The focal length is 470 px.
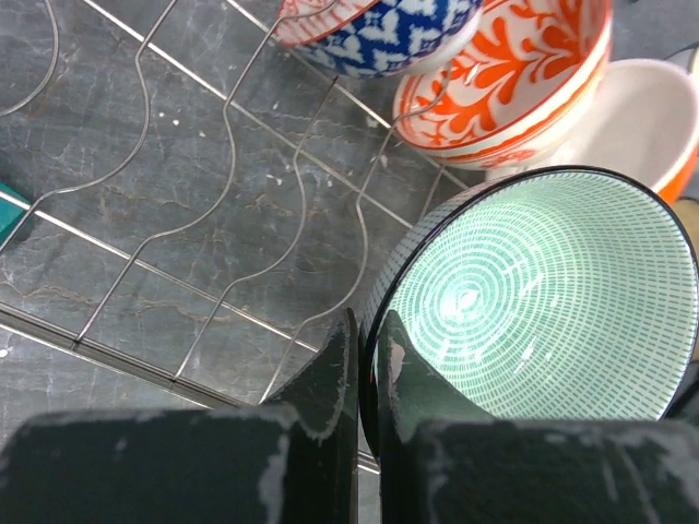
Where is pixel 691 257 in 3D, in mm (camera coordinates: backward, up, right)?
(-133, 1, 102)

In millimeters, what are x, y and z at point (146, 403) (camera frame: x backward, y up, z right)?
(-237, -70, -100)

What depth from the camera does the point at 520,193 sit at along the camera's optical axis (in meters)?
0.14

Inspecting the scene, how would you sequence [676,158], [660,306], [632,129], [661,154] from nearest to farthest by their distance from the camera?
[660,306]
[676,158]
[661,154]
[632,129]

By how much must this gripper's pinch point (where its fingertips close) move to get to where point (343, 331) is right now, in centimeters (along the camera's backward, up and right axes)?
(2.7, 0.1, -0.8)

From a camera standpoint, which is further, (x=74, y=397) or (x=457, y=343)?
(x=74, y=397)

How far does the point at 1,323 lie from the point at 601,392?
9.76 inches

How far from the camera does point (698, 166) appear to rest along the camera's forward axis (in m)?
0.40

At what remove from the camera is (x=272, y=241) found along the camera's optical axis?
0.884 feet

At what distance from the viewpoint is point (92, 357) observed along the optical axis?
0.23 meters

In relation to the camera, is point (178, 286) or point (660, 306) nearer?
point (660, 306)

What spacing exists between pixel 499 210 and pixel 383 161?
159 millimetres

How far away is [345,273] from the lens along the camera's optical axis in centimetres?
28.9

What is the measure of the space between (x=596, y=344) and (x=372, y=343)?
0.10 m

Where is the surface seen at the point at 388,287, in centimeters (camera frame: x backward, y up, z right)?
(-11.6, -0.6, 1.0)

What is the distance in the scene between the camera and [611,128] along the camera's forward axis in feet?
0.92

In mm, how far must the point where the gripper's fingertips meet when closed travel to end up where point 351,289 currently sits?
141

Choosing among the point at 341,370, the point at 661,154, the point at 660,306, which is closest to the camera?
the point at 341,370

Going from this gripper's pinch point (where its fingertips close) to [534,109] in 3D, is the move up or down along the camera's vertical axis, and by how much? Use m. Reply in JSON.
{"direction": "up", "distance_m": 0.082}

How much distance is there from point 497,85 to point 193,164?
179 millimetres

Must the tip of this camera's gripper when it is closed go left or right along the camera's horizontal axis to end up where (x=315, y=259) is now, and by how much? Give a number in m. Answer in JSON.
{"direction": "left", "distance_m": 0.027}

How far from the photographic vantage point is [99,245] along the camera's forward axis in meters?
0.23

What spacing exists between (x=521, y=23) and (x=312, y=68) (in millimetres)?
122

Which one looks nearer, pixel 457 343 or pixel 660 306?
pixel 660 306

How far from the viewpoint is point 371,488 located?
10.2 cm

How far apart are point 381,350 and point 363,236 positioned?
0.630ft

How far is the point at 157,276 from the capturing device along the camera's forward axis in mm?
242
